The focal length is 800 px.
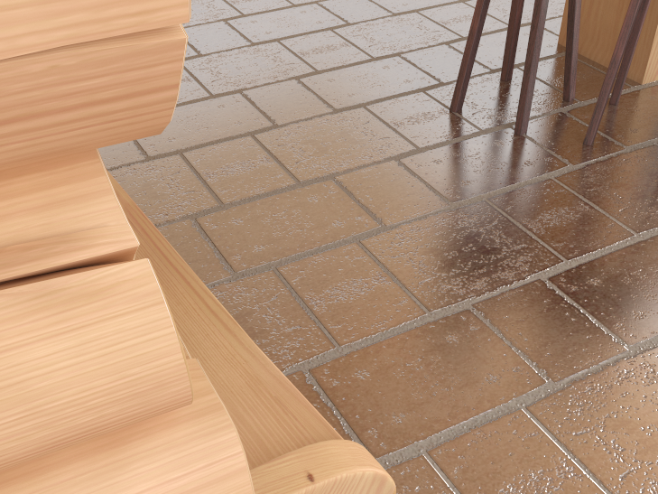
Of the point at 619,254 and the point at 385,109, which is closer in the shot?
the point at 619,254

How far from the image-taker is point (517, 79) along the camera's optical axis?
11.8 ft

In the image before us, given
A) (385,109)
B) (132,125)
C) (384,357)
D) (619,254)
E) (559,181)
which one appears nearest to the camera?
(132,125)

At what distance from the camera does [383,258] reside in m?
2.53

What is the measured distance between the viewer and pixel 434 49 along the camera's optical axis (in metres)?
3.88

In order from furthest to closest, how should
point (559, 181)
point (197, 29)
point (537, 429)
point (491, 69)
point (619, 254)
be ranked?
point (197, 29) → point (491, 69) → point (559, 181) → point (619, 254) → point (537, 429)

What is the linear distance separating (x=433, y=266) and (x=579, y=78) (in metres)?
1.59

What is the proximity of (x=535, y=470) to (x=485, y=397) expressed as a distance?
242 mm

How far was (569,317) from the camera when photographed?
2.31 meters

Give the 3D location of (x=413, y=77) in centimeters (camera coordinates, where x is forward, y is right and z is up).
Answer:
(362, 38, 76)

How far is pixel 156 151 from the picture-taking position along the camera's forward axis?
3076 mm

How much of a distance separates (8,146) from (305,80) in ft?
10.1

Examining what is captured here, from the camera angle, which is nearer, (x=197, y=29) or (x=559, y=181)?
(x=559, y=181)

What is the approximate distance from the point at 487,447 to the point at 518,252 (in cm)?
82

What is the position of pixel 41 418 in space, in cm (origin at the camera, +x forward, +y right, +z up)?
(69, -25, -15)

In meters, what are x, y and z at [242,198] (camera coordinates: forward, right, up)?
(2.81, -0.30, 0.17)

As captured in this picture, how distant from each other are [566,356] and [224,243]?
111 centimetres

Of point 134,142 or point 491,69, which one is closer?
point 134,142

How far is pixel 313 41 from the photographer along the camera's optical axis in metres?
3.96

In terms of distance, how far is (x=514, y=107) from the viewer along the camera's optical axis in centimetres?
339

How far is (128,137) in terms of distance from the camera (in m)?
0.67

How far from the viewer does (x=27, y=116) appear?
55 centimetres

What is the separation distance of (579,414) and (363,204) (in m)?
1.08
